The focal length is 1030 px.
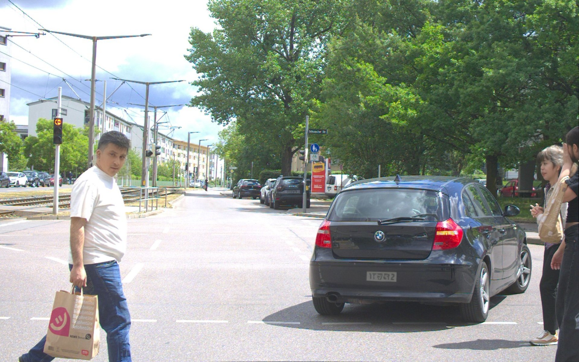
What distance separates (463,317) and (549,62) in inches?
1099

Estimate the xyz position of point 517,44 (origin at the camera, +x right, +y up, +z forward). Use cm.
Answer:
(935, 536, 4205)

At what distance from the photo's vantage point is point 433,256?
9115 mm

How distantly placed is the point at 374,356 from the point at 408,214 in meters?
2.02

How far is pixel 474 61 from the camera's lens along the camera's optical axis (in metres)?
40.5

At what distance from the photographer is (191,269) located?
15.3 meters

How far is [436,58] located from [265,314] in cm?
3492

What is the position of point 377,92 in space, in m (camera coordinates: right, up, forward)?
(4.27, 4.00, 49.11)

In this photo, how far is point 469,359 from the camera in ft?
27.1

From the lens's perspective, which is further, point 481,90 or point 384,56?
point 384,56

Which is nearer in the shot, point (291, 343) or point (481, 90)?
point (291, 343)

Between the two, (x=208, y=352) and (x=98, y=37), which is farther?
(x=98, y=37)

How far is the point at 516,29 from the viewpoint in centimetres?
3671

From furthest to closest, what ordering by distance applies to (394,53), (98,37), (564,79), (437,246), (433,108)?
(98,37), (394,53), (433,108), (564,79), (437,246)

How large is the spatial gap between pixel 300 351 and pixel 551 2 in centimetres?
3250

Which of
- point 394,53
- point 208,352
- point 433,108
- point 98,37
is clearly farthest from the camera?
point 98,37

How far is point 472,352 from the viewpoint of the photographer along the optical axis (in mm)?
8621

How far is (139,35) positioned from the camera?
61.5 meters

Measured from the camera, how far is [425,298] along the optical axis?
9.27 metres

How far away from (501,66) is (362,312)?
2684 cm

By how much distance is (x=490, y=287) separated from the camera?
9.75 metres

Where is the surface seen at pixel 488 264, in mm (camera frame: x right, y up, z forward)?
(1869, -804, 9615)

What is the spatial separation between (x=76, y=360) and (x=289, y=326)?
12.3 feet
